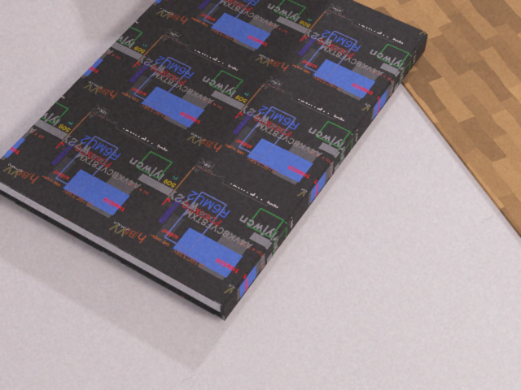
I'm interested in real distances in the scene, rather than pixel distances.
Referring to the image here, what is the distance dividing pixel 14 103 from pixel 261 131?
0.12 metres

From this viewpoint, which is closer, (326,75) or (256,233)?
(256,233)

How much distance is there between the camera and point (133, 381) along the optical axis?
16.74 inches

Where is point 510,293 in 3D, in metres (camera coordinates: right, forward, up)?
(0.104, 0.451, -0.041)

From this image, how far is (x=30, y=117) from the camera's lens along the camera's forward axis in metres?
0.50

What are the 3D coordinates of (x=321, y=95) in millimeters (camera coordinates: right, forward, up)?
(28, 496, 46)

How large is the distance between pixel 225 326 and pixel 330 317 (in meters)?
0.04

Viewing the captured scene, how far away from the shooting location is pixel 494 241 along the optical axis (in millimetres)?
466

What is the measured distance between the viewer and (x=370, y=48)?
51.4 cm

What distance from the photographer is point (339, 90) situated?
1.632ft

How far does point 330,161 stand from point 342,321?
0.07 m

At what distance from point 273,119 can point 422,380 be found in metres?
0.14

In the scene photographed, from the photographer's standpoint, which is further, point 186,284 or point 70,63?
point 70,63

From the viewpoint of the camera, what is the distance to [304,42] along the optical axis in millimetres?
515

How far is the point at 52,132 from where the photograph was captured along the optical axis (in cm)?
48.1

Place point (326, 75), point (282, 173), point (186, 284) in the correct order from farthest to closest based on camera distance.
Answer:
1. point (326, 75)
2. point (282, 173)
3. point (186, 284)

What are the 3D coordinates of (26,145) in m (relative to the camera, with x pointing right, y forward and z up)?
(-0.103, 0.476, 0.022)

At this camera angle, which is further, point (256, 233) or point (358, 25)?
point (358, 25)

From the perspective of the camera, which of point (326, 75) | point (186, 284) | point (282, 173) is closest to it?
point (186, 284)

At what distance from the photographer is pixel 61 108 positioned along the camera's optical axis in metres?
0.49

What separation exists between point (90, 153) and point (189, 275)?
7.7 centimetres

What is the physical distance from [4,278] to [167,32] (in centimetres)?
14.5

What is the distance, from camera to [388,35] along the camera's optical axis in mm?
519
